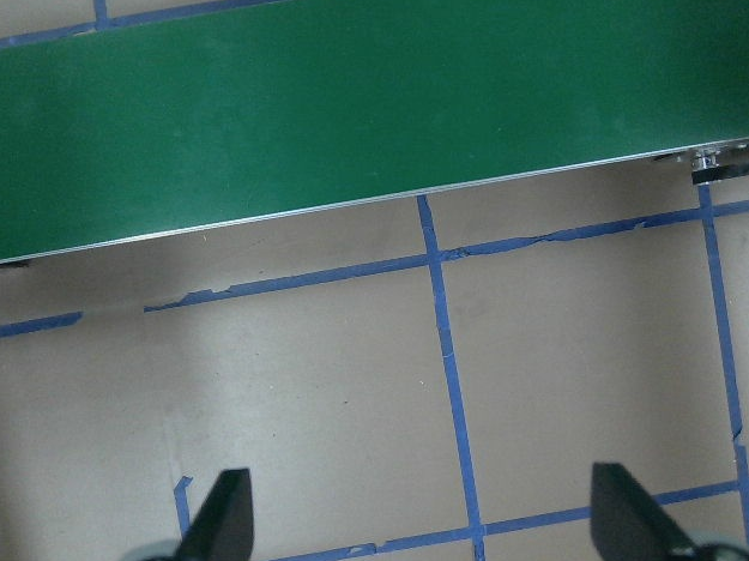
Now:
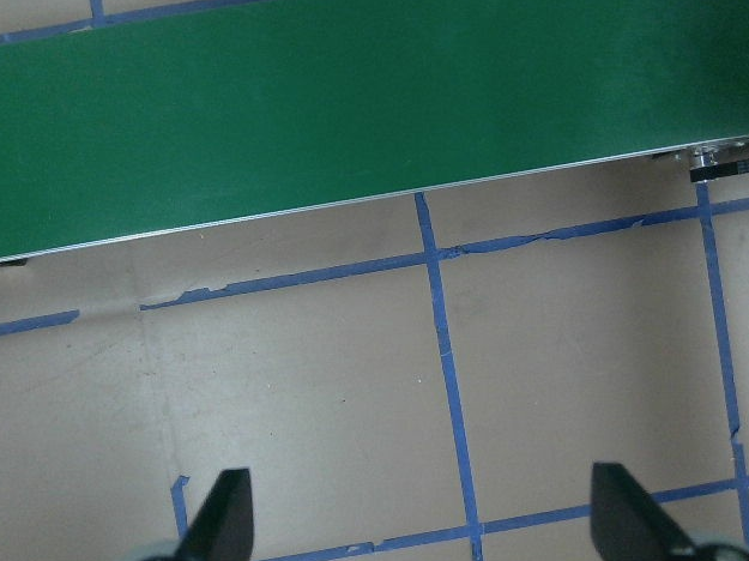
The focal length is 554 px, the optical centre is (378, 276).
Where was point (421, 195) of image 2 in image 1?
[423, 198]
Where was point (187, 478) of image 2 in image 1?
[190, 479]
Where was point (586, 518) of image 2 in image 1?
[587, 519]
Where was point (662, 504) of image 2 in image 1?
[663, 505]
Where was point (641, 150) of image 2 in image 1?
[643, 152]
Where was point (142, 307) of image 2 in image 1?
[145, 308]
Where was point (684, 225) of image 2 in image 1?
[687, 227]
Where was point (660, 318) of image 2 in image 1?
[663, 319]
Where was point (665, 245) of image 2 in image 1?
[667, 246]
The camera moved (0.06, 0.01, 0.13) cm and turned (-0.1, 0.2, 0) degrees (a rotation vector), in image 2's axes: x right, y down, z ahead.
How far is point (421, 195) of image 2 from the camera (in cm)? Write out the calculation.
Match in image 1: (423, 198)
Lens distortion: small
With the camera's turn undone = (423, 198) rotated by (0.1, -0.2, 0) degrees = (421, 197)
Disparity in y = 197 - 195 = 2 px, too small to triangulate
Depth: about 47.4 cm
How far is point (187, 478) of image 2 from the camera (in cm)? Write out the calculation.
Match in image 1: (190, 479)
Lens distortion: small
With the camera's turn undone = (190, 479) rotated by (0.1, -0.2, 0) degrees = (188, 478)
Disparity in x = 188 - 187 = 1 px, too small to triangulate
Depth: about 47.9 cm
